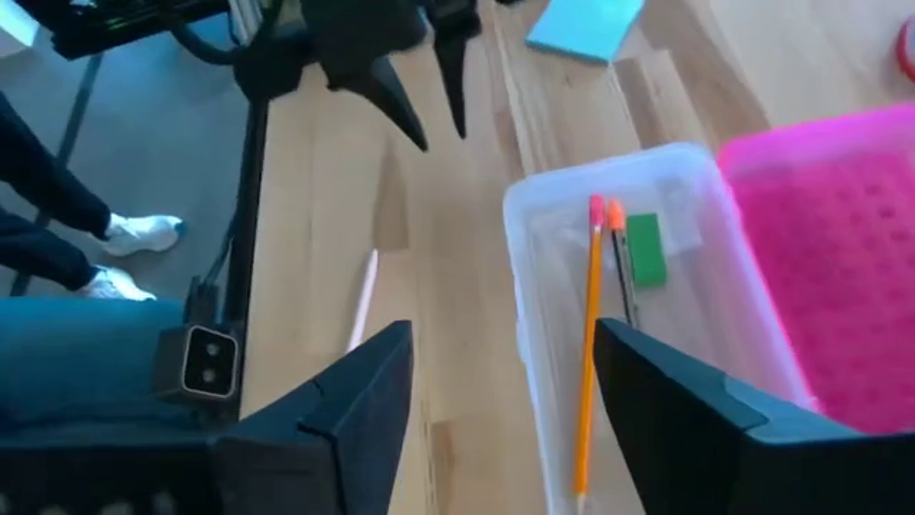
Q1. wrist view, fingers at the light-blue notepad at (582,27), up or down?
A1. Up

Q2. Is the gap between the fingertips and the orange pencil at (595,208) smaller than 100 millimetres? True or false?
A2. False

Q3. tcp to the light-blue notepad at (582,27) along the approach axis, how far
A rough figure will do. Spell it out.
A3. Three hundred forty-five millimetres

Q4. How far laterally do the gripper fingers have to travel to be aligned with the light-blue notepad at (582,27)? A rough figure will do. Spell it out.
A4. Ninety millimetres right

